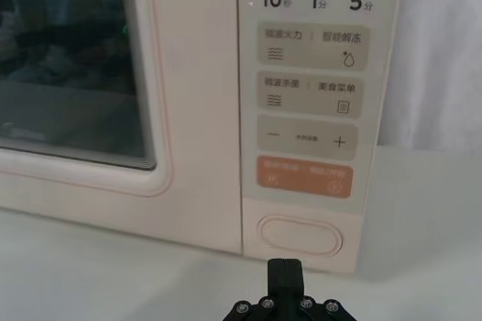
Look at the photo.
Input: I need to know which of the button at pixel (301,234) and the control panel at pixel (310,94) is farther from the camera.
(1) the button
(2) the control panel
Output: (1)
